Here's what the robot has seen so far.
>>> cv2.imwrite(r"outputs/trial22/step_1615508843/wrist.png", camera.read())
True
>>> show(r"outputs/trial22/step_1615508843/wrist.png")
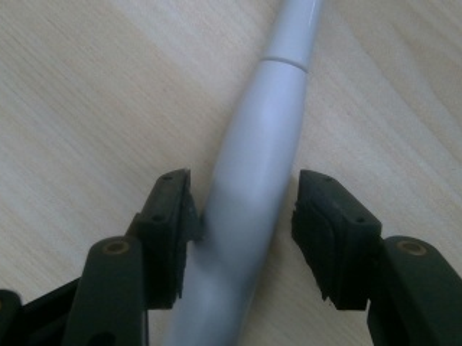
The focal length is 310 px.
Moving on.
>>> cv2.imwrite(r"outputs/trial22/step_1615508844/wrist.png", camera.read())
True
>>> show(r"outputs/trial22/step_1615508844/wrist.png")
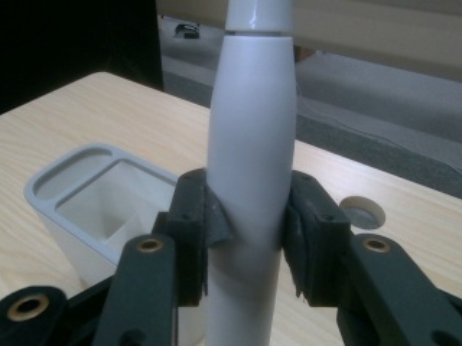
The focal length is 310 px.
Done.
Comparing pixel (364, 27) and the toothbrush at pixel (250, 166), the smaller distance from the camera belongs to the toothbrush at pixel (250, 166).
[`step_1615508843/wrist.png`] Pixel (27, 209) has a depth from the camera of 11.9 centimeters.
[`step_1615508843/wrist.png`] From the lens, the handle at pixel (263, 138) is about 10.5 centimeters away.
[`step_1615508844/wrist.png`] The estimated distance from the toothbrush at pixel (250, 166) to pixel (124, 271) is 4.1 centimeters.
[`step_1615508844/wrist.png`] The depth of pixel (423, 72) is 138.1 centimeters.
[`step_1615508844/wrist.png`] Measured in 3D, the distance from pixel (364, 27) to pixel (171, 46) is 142.7 centimeters.
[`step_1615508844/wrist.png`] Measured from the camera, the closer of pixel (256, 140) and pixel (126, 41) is pixel (256, 140).
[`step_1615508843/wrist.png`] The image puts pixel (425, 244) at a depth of 6.9 centimeters.
